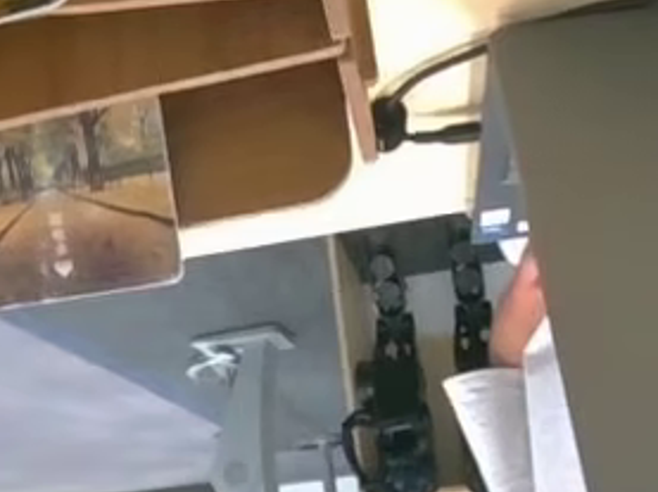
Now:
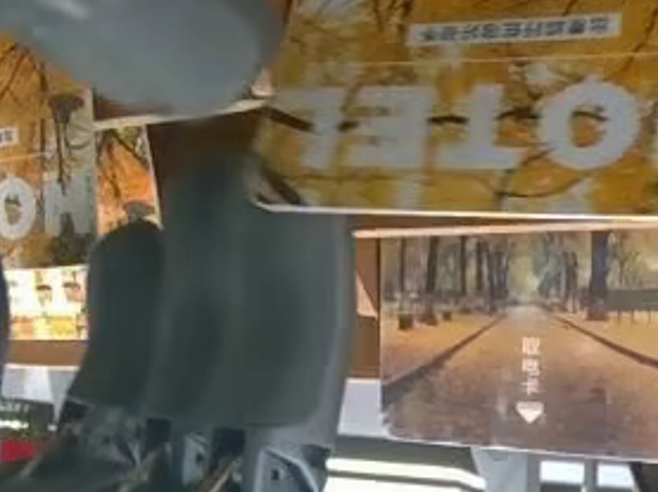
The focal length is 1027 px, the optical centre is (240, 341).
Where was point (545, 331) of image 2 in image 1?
[63, 206]
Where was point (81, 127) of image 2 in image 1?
out of view
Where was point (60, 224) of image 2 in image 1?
out of view
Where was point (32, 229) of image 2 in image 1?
out of view
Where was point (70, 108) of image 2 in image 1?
out of view
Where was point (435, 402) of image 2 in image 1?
out of view
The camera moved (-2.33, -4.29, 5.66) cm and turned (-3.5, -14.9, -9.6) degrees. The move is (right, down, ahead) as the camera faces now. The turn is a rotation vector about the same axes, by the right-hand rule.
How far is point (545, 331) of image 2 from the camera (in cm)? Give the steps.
Match in image 1: (63, 206)
Lens distortion: small
Without the rotation = (63, 206) rotated by (3.5, 14.9, 9.6) degrees = (361, 137)
Shift in y = 137 - 331 = -194 px
Pixels from centre = 137 - 341 = -204 px
Depth = (focal length * move down - pixels from centre * move ahead) / shift = (1027 * (-4.29) - (-204) * 5.66) / (-194) = (-4405.83 - (-1154.64)) / (-194) = -3251.19 / (-194) = 16.8 cm
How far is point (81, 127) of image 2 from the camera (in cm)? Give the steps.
Match in image 1: out of view, so can't triangulate
Depth by eye: about 15.8 cm
